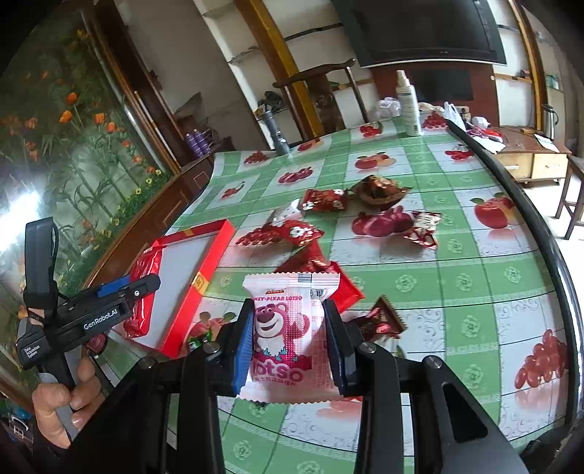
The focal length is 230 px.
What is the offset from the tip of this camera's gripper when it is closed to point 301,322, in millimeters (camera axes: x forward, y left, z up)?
(-28, -5, 1)

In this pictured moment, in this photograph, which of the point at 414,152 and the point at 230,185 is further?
the point at 230,185

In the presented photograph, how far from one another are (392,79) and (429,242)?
5.044 feet

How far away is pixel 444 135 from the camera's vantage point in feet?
1.323

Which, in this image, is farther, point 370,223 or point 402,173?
point 402,173

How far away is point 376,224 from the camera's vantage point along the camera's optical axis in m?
0.293

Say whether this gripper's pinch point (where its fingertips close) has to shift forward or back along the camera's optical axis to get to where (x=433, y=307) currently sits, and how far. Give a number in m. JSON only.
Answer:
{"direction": "forward", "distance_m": 0.050}

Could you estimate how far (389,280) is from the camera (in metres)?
0.224

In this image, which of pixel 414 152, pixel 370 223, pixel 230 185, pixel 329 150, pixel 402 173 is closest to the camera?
pixel 370 223

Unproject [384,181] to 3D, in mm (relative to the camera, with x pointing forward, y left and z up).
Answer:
(287, -134, 93)

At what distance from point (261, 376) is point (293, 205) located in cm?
30.0

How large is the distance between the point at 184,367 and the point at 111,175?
4.873 ft

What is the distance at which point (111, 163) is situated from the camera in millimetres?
993

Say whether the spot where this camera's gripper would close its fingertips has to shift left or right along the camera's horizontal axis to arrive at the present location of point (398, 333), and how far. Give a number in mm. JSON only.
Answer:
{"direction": "right", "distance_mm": 92}

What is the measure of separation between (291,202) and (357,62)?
4.749 feet

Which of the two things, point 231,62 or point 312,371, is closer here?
point 312,371

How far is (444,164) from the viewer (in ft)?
1.077

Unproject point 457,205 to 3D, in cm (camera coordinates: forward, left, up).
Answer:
(25.0, -23.8, 5.8)

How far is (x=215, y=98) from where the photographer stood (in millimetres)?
1474

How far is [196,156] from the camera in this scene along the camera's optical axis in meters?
1.528

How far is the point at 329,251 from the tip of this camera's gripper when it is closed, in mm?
174

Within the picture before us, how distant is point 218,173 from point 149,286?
0.629 meters

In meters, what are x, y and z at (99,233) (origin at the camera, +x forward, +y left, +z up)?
(0.893, 1.031, 0.072)

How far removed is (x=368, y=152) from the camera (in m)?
0.467

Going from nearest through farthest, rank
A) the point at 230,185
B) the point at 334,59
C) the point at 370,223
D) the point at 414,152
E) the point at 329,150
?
the point at 370,223 → the point at 414,152 → the point at 329,150 → the point at 230,185 → the point at 334,59

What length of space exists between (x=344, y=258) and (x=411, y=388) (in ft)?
0.715

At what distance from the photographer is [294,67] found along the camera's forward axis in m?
1.169
